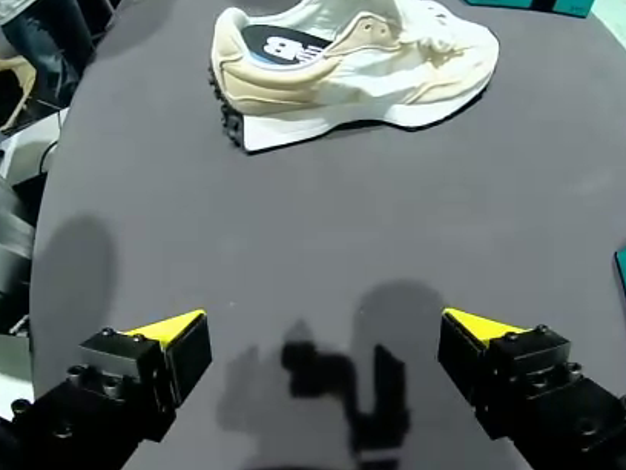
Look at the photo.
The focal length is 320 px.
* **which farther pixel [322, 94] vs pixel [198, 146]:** pixel [198, 146]
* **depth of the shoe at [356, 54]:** 20.9 cm
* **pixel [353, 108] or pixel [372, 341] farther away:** pixel [353, 108]
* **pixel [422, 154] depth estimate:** 27.5 cm
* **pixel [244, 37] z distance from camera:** 21.8 cm
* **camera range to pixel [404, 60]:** 22.8 cm
